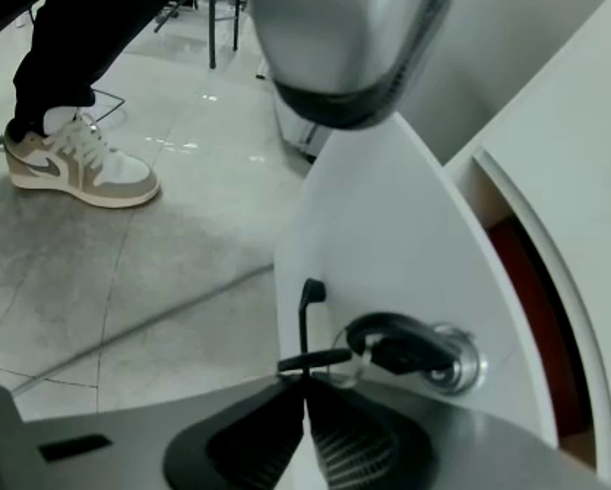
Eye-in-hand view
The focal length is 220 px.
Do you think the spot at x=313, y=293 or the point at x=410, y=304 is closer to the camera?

the point at x=410, y=304

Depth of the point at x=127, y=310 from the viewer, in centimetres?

20.8 centimetres

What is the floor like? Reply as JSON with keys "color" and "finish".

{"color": "light grey", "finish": "shiny tile"}

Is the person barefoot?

No, a sneaker is being worn.

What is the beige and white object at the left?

A sneaker

